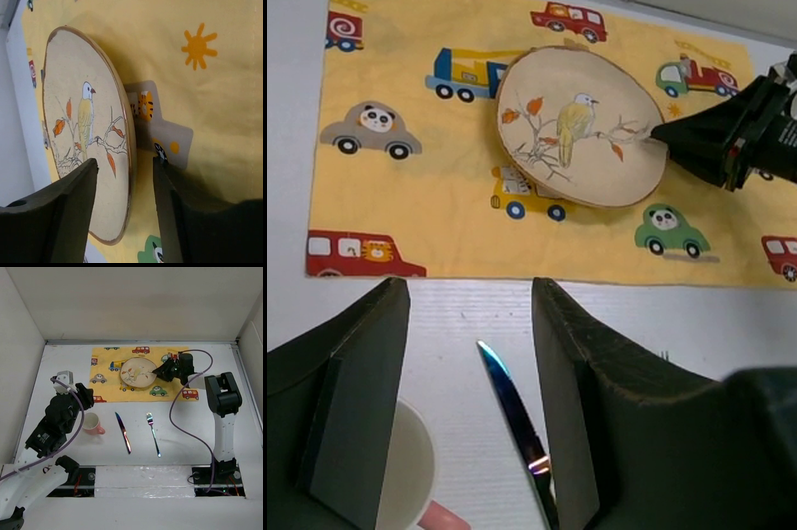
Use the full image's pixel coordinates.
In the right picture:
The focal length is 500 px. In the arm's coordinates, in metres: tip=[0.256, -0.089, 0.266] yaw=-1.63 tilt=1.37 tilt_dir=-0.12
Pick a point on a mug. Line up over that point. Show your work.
Mug: at (409, 479)
Spot straight below the gripper: (380, 405)
Offset right in the picture ≈ 0.013 m
Offset up in the picture ≈ -0.051 m
Picture right, in the arm's axes = (cos(yaw), sin(yaw)) = (cos(-1.63), sin(-1.63)) = (-0.059, -0.998)
Picture up, in the arm's axes = (-sin(yaw), cos(yaw)) = (0.998, -0.059)
Move = offset right × picture right + offset up × picture up = 0.013 × (-0.059, -0.998) + (-0.051) × (0.998, -0.059) = (-0.052, -0.010) m
Target = tip + move = (0.256, -0.089) + (-0.052, -0.010) = (0.204, -0.099) m
Distance to move = √((-0.052)² + (-0.010)²) = 0.053 m
Already lined up (within 0.02 m)? 0.053 ≥ 0.02, so no
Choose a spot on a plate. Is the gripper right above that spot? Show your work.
Plate: at (578, 125)
Spot straight below the gripper: (380, 405)
Offset right in the picture ≈ 0.182 m
Offset up in the picture ≈ 0.289 m
Picture right, in the arm's axes = (cos(yaw), sin(yaw)) = (cos(-1.63), sin(-1.63)) = (-0.059, -0.998)
Picture up, in the arm's axes = (-sin(yaw), cos(yaw)) = (0.998, -0.059)
Move = offset right × picture right + offset up × picture up = 0.182 × (-0.059, -0.998) + 0.289 × (0.998, -0.059) = (0.278, -0.199) m
Target = tip + move = (0.256, -0.089) + (0.278, -0.199) = (0.534, -0.288) m
Distance to move = √(0.278² + (-0.199)²) = 0.342 m
Lined up (within 0.02 m)? 0.342 ≥ 0.02, so no
